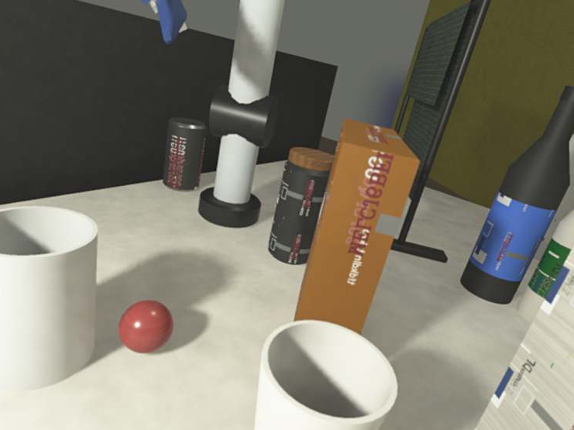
<question>Camera distance of the can at (x=183, y=154)? Use meters.</question>
<answer>In this image, the depth of the can at (x=183, y=154) is roughly 0.685 meters.</answer>
<question>Camera distance of the jar at (x=299, y=204)? Use meters.</question>
<answer>In this image, the depth of the jar at (x=299, y=204) is roughly 0.507 meters.</answer>
<question>Camera distance of point (x=142, y=413)? Use meters.</question>
<answer>In this image, the depth of point (x=142, y=413) is roughly 0.287 meters.</answer>
<question>Camera distance of the mug at (x=36, y=296)? Use meters.</question>
<answer>In this image, the depth of the mug at (x=36, y=296) is roughly 0.259 meters.</answer>
<question>Camera distance of the box at (x=355, y=225)? Use meters.</question>
<answer>In this image, the depth of the box at (x=355, y=225) is roughly 0.296 meters.</answer>
<question>Camera distance of point (x=389, y=379)? Use meters.</question>
<answer>In this image, the depth of point (x=389, y=379) is roughly 0.216 meters.</answer>
<question>From the camera, how far is point (x=347, y=342)? Use meters.</question>
<answer>Along the camera's viewing axis, point (x=347, y=342) is 0.246 meters out.</answer>
<question>Camera distance of point (x=254, y=67)? Use meters.</question>
<answer>The range from the camera to point (x=254, y=67) is 0.541 meters.</answer>
